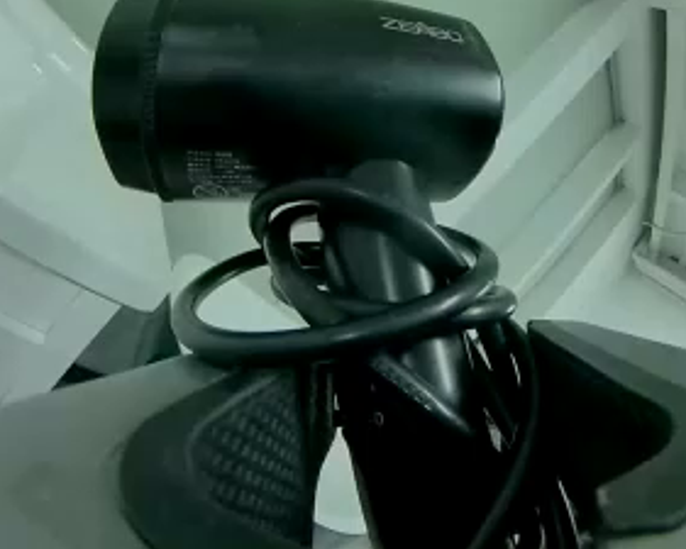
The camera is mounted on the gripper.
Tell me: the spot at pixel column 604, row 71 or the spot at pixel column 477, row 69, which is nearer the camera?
the spot at pixel column 477, row 69

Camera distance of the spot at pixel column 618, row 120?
around 5.4 ft

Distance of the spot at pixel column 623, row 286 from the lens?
around 10.1 ft

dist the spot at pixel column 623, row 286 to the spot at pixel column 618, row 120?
around 6.9 ft

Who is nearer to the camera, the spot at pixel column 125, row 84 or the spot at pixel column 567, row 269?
the spot at pixel column 125, row 84

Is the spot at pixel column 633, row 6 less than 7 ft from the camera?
yes

